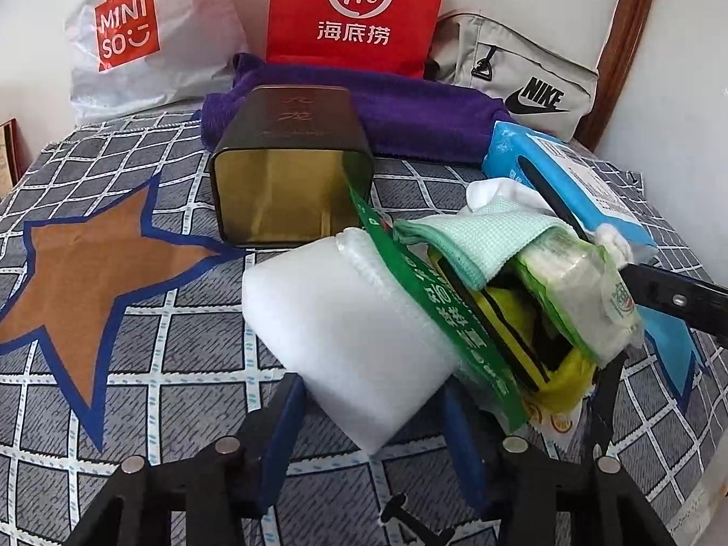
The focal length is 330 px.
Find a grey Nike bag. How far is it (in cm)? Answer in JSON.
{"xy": [547, 92], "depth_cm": 41.3}
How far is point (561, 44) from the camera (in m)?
0.461
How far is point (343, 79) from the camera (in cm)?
37.1
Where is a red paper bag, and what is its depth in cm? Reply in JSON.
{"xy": [341, 19], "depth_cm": 31.5}
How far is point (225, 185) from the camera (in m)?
0.145
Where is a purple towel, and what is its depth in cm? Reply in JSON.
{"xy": [436, 126], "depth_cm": 25.8}
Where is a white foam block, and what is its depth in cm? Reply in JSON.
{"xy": [331, 313], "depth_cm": 11.1}
